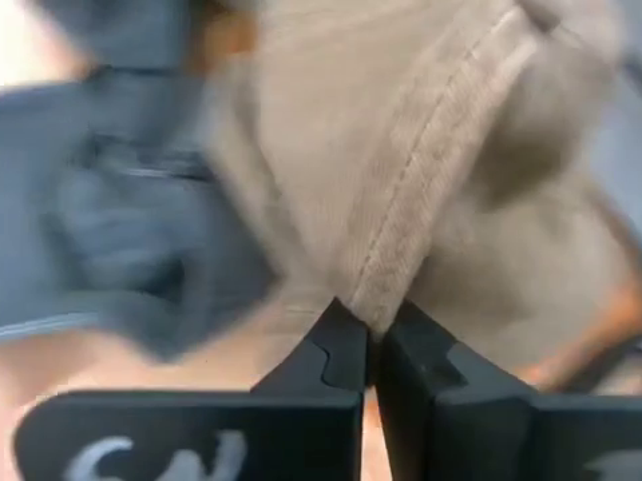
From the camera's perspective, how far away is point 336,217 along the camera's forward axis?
0.098 meters

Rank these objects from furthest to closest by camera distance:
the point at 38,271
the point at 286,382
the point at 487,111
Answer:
the point at 38,271
the point at 487,111
the point at 286,382

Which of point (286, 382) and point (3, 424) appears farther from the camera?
point (3, 424)

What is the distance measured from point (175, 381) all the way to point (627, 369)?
1.022 ft

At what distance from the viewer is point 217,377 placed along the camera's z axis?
277 mm

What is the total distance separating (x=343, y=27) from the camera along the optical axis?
10.4 centimetres

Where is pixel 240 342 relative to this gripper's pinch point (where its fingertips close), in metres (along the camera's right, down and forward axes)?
(-0.064, 0.048, 0.172)

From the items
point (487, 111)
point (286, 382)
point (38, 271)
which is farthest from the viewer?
point (38, 271)

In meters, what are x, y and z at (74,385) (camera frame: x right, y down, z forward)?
(-0.150, 0.088, 0.263)

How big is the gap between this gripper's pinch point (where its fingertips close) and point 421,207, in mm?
35

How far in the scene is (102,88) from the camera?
0.273 metres

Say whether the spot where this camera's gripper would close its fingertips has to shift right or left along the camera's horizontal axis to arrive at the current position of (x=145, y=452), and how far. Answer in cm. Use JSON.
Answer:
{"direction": "left", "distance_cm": 2.6}

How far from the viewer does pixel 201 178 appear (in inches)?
8.88

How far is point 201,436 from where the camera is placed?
3.5 cm

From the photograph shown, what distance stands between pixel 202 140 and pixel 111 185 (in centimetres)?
6.6

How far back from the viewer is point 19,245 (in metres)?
0.263

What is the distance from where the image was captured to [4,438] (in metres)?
0.255

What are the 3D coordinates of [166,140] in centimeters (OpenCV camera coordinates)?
(-9.5, -6.1, 26.6)

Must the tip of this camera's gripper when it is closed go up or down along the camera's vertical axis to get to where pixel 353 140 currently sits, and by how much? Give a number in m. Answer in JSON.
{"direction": "up", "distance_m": 0.040}

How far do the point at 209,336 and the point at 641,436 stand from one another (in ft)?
0.623

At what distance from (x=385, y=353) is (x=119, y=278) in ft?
0.723

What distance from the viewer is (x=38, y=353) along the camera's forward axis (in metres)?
0.264

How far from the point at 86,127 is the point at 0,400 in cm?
17.4

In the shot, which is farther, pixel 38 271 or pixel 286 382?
pixel 38 271

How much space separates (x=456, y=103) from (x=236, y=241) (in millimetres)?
153

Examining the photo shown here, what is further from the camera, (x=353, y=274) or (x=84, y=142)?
(x=84, y=142)

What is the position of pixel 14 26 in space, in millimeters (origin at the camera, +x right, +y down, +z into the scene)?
(-219, -153, 306)
